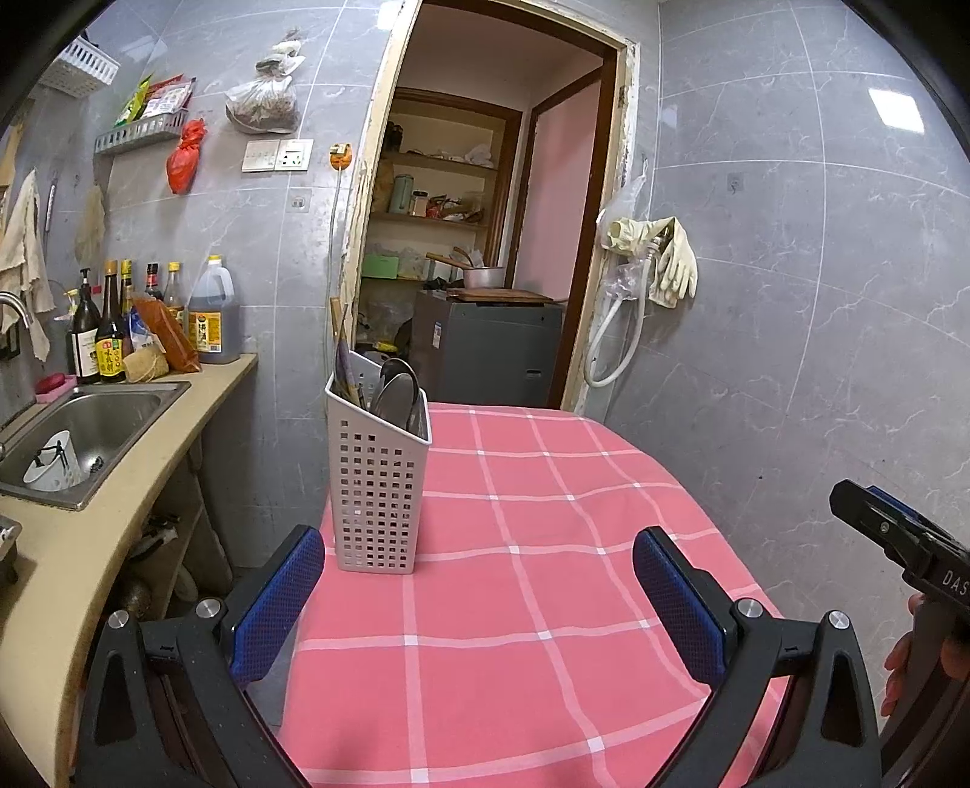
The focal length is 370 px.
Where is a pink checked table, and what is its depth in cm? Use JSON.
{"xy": [534, 582], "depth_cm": 31.6}
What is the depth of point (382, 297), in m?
2.060
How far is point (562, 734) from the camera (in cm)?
17.2
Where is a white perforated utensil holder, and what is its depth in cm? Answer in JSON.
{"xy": [376, 485], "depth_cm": 26.8}
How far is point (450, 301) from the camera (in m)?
1.313
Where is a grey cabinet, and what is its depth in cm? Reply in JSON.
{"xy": [491, 352], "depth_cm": 142.2}
